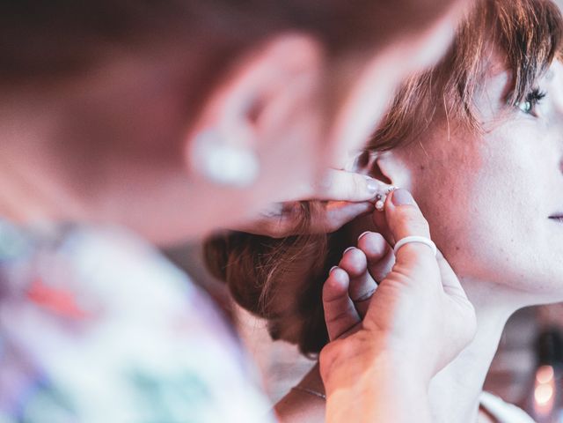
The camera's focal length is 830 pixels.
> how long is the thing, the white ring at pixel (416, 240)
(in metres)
0.018 m.
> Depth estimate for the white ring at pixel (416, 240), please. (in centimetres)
38.0 cm.
